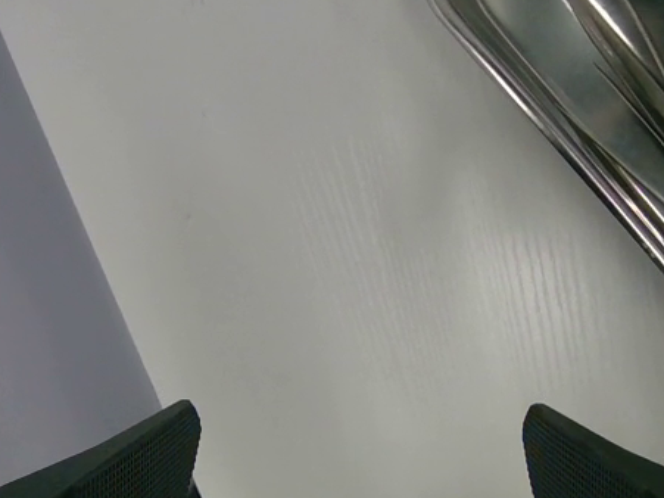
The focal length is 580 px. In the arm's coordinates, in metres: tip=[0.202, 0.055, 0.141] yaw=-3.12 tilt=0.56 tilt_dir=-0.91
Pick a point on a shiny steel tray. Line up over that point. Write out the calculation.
Shiny steel tray: pixel (517, 25)
Spot straight below the gripper: (463, 268)
Error right in the picture ≈ 0.014 m
Error up in the picture ≈ 0.098 m
Picture right, in the arm's axes = (cos(yaw), sin(yaw)) = (cos(-3.12), sin(-3.12)) = (-1.000, -0.022)
Picture up, in the arm's axes = (-sin(yaw), cos(yaw)) = (0.022, -1.000)
Move = error right * picture right + error up * picture up = 0.014 * (-1.000, -0.022) + 0.098 * (0.022, -1.000) = (-0.012, -0.098) m
New position = tip + move = (0.202, 0.055) + (-0.012, -0.098) = (0.190, -0.043) m
Distance to move = sqrt((-0.012)^2 + (-0.098)^2) = 0.099 m
Lined up before moving (within 0.02 m)? 0.099 >= 0.02, so no
